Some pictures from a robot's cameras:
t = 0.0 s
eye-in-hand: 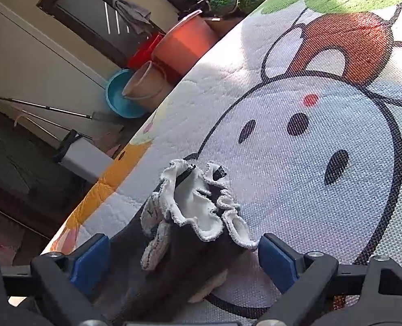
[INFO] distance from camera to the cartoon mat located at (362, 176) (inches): 5
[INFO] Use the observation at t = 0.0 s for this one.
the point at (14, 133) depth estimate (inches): 78
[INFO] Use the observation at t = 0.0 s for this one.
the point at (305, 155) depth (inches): 7
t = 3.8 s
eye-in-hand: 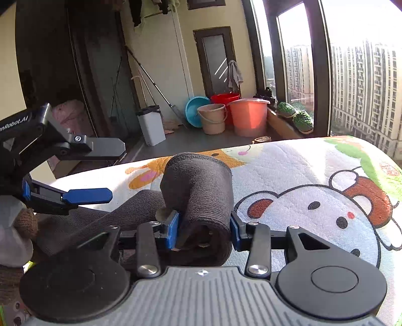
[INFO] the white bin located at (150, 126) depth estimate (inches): 70
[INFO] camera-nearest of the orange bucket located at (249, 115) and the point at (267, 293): point at (267, 293)
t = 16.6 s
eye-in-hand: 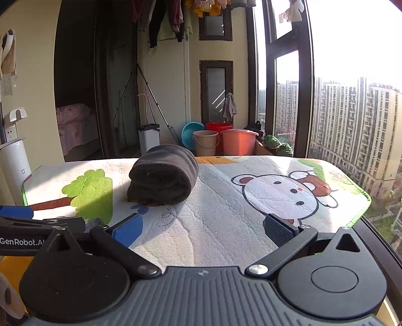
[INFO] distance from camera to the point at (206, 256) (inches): 9
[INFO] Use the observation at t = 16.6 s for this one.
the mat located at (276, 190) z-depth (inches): 15
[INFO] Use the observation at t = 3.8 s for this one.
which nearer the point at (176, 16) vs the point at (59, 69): point at (59, 69)
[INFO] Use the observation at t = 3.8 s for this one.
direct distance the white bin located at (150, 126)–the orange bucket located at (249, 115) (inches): 37
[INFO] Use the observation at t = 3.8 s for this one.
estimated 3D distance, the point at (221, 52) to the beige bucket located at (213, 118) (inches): 35
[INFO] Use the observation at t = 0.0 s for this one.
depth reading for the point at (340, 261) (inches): 5
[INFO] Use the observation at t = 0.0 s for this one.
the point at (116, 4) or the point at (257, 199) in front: point at (257, 199)
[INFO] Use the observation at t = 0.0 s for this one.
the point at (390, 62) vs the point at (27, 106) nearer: point at (390, 62)
